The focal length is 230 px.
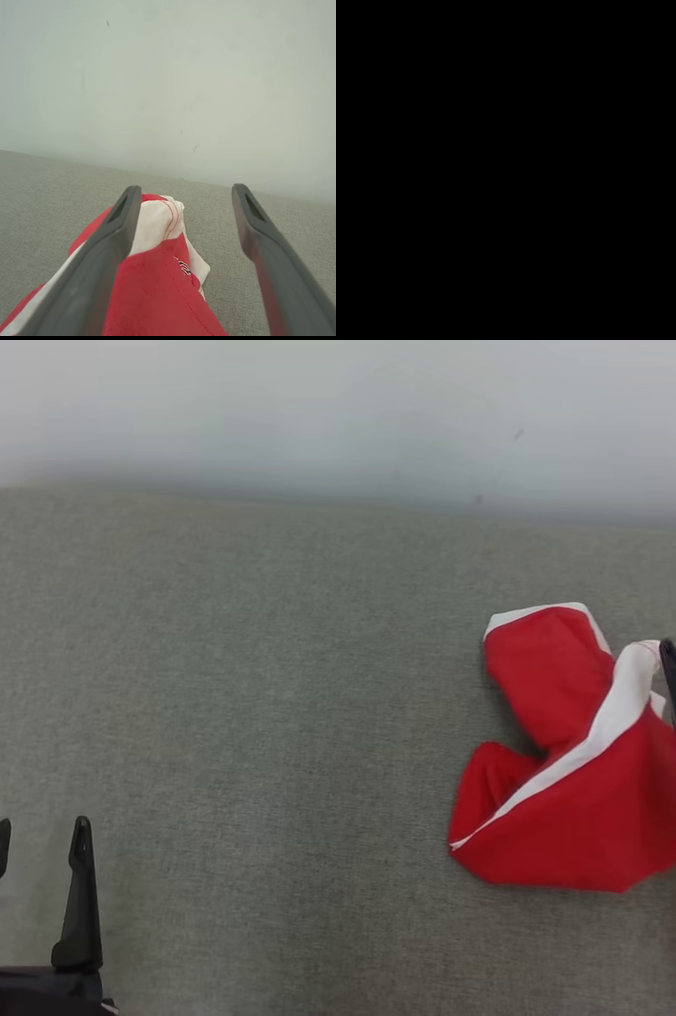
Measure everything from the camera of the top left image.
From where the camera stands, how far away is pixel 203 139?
512 mm

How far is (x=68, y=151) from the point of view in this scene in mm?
665

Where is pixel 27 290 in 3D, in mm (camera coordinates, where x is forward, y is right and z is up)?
(226, -138, -120)

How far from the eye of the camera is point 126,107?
0.544 metres

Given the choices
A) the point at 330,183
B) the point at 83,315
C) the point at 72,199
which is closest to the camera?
the point at 83,315

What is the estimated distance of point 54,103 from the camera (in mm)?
608

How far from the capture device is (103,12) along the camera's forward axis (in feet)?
1.558

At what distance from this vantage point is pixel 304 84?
0.398 metres

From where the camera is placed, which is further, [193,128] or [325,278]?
[193,128]

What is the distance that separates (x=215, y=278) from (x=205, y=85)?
14.47 inches

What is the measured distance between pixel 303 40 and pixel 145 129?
1.163ft

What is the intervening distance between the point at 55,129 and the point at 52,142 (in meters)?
0.047

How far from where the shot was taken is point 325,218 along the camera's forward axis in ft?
1.010

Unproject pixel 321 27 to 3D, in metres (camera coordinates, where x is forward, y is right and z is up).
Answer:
(0.357, 0.250, 0.233)

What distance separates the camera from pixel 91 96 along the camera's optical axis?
564 millimetres

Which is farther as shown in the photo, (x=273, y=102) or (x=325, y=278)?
(x=273, y=102)

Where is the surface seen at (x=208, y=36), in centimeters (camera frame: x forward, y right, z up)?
(42.6, 7.4, 23.9)

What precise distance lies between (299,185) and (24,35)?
0.702 m

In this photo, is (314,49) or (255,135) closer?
(314,49)

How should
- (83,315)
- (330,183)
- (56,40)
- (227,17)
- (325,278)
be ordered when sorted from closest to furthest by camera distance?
1. (83,315)
2. (325,278)
3. (227,17)
4. (330,183)
5. (56,40)

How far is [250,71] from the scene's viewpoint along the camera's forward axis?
0.423m

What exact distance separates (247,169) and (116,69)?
358 millimetres

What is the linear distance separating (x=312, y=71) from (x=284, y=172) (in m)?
0.204
